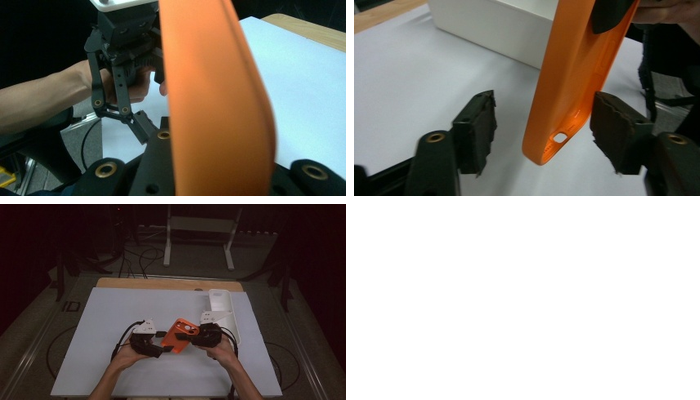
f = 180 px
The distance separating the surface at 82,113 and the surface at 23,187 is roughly 619 mm.
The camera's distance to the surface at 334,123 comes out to 251 mm.
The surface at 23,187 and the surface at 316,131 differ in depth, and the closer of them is the surface at 316,131.
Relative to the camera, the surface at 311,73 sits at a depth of 328 mm.
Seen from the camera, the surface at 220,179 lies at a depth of 57 mm.
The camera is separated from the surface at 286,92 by 310 mm.
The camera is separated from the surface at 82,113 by 1540 mm.
